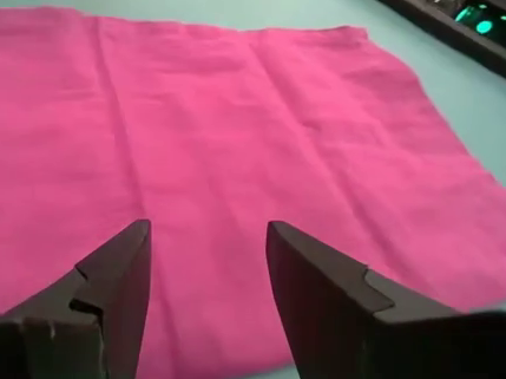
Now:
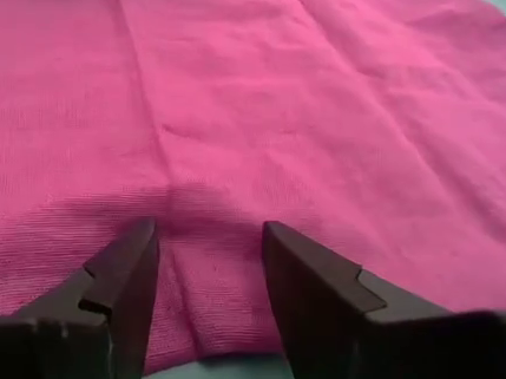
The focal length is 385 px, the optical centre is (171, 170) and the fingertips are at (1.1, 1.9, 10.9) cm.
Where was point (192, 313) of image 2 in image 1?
[175, 341]
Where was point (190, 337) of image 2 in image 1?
[171, 365]
